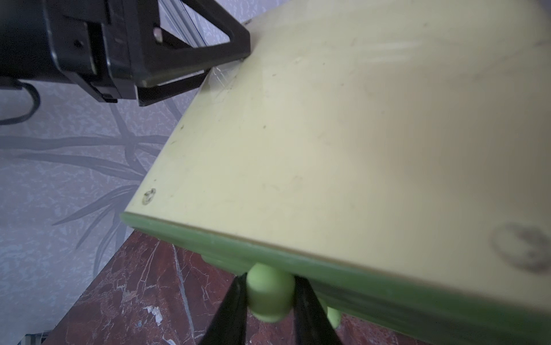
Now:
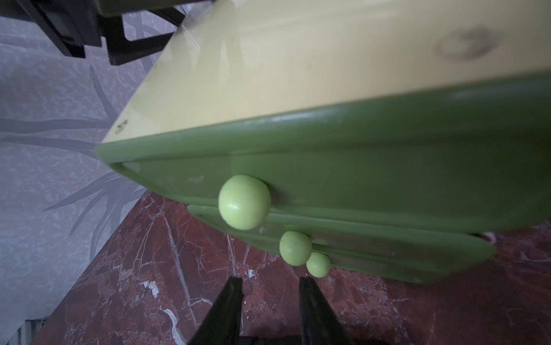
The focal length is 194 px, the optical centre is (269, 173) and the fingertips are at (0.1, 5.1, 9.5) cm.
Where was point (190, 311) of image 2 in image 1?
[193, 344]
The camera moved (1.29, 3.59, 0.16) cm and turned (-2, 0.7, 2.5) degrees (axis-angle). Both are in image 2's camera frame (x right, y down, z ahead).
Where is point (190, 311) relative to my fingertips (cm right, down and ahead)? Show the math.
In image 1: (193, 344)
Lens distortion: small
With the camera's turn undone = (193, 344) rotated by (2, -0.7, -2.5) degrees = (200, 336)
Parallax in y = 336 - 311 = 25 px
Pixels from centre = 336 - 173 = 163 px
Depth = (focal length * move down - pixels from centre * move ahead) / parallax = (194 * 3.59 - 163 * 0.16) / 25 = (696.46 - 26.08) / 25 = 670.38 / 25 = 26.8 cm
Right of the camera ~ -10.9 cm
Down from the camera ~ 17.7 cm
From the fingertips = (right, down, depth) - fingertips = (-10.9, 17.7, 26.8) - (0.1, 5.1, 9.5) = (-11.0, 12.6, 17.3) cm
Between the fingers? no
